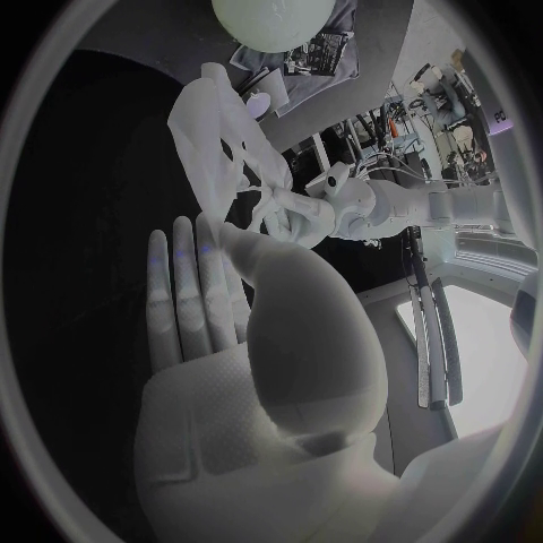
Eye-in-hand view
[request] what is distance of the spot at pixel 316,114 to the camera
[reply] I'd estimate 47.0cm.
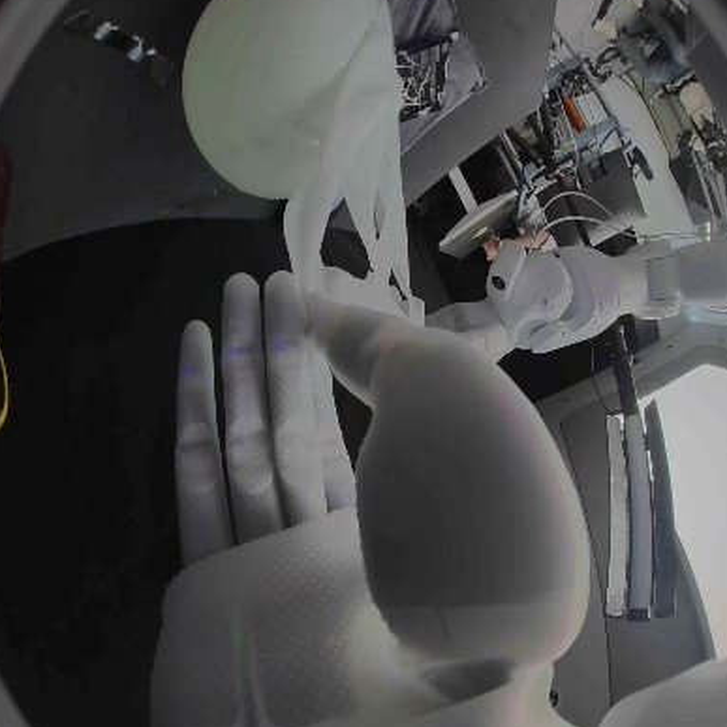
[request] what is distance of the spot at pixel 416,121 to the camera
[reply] I'd estimate 38.5cm.
